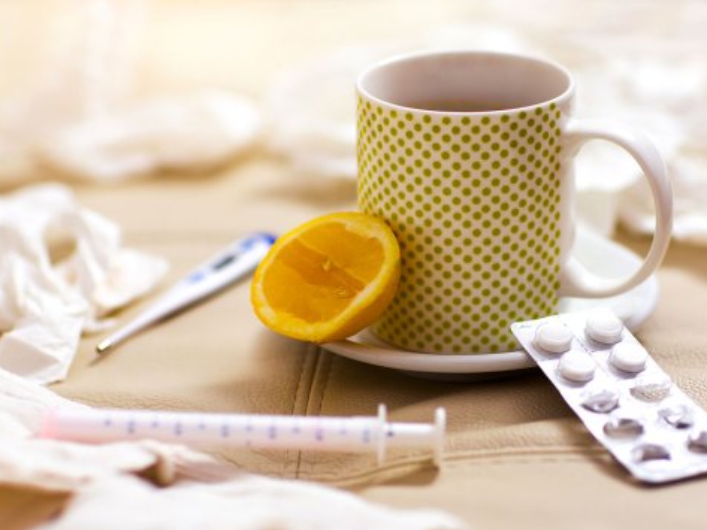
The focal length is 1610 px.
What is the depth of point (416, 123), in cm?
57.0
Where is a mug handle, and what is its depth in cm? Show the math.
Position in the image: (661, 205)
Edge pixels: (615, 294), (622, 124)
Size in pixels = sqrt((622 - 615)^2 + (294 - 124)^2) = 170 px
Actual size: about 6.2 cm
Distance from the camera = focal length * actual size / size in pixels = 1610 * 6.2 / 170 = 58.7 cm
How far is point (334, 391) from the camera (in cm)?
59.5
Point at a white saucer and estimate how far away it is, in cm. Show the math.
Position in the image: (519, 359)
Edge pixels: (334, 353), (653, 278)
Size in pixels = sqrt((653 - 334)^2 + (353 - 278)^2) = 328 px
Actual size: about 12.6 cm
Distance from the camera = focal length * actual size / size in pixels = 1610 * 12.6 / 328 = 61.8 cm
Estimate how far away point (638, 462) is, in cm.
53.3
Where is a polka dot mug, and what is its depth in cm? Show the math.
Position in the image: (483, 194)
Edge pixels: (453, 51), (516, 347)
Size in pixels = sqrt((516 - 453)^2 + (347 - 51)^2) = 303 px
Actual size: about 11.1 cm
Distance from the camera = focal length * actual size / size in pixels = 1610 * 11.1 / 303 = 59.0 cm
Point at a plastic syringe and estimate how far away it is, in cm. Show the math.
Position in the image: (248, 429)
Edge pixels: (42, 423), (443, 438)
Size in pixels = sqrt((443 - 42)^2 + (438 - 423)^2) = 401 px
Actual size: about 13.5 cm
Distance from the camera = focal length * actual size / size in pixels = 1610 * 13.5 / 401 = 54.2 cm
